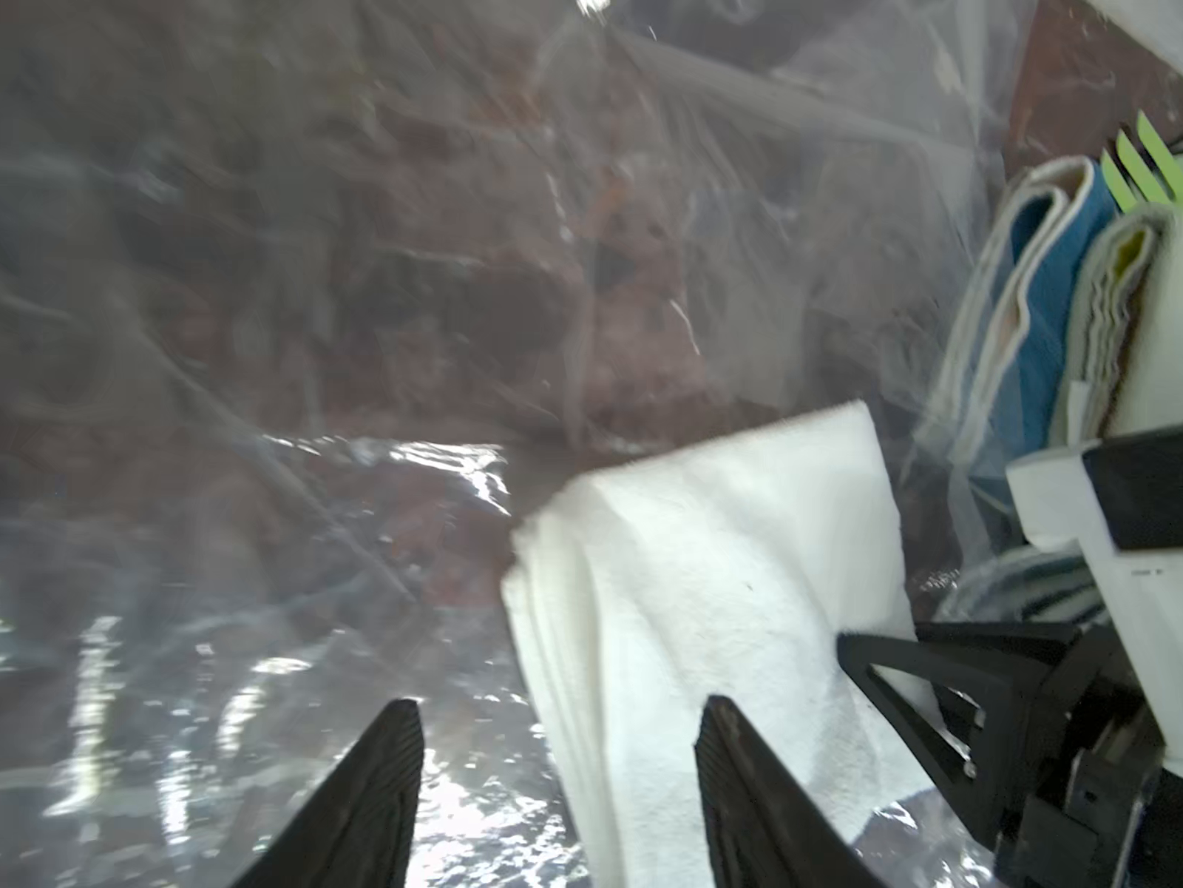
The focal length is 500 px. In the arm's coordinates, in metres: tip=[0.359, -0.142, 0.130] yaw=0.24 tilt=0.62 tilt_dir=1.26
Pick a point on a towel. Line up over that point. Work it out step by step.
Towel: at (699, 552)
Going straight down, the gripper lands at: (462, 586)
Gap right in the picture ≈ 0.093 m
Gap up in the picture ≈ 0.012 m
Picture right, in the arm's axes = (cos(yaw), sin(yaw)) = (cos(0.24), sin(0.24)) = (0.971, 0.238)
Picture up, in the arm's axes = (-sin(yaw), cos(yaw)) = (-0.238, 0.971)
Move = gap right · picture right + gap up · picture up = 0.093 · (0.971, 0.238) + 0.012 · (-0.238, 0.971) = (0.087, 0.034) m
Target = tip + move = (0.359, -0.142) + (0.087, 0.034) = (0.446, -0.108) m
Distance to move = √(0.087² + 0.034²) = 0.093 m
Lined up to begin with (within 0.02 m)? 0.093 ≥ 0.02, so no
